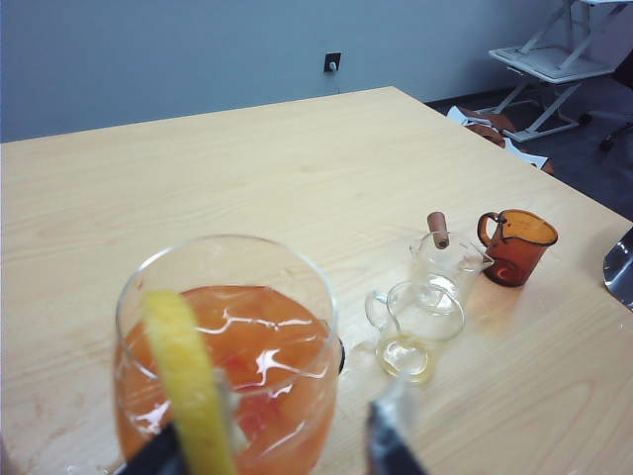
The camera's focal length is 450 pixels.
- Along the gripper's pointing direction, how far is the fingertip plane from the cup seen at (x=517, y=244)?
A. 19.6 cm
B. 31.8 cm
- B.
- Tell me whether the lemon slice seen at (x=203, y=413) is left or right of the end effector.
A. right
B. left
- B.
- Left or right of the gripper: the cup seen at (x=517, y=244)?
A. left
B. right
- B.
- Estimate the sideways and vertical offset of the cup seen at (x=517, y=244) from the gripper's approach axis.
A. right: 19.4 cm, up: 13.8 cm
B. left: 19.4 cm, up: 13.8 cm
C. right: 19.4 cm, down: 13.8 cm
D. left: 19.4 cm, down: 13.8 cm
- C.
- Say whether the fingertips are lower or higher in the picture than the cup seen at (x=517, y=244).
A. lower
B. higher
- A.
